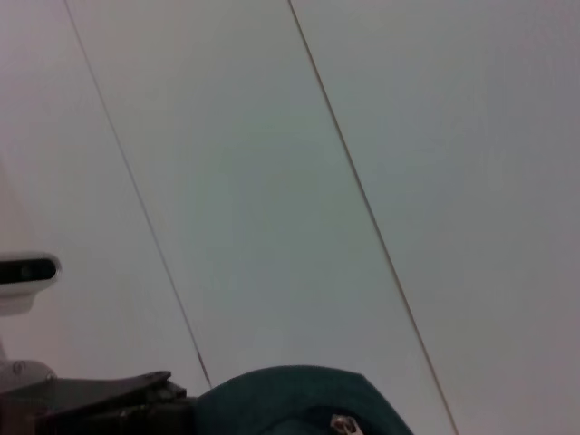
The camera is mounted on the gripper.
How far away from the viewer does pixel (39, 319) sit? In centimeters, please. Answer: 103.7
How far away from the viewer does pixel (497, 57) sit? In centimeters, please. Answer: 43.3
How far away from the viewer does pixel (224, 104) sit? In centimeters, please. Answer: 62.6
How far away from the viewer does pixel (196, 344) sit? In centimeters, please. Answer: 75.6
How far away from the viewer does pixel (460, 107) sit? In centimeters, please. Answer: 45.9
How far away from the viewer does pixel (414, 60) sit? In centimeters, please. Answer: 47.6
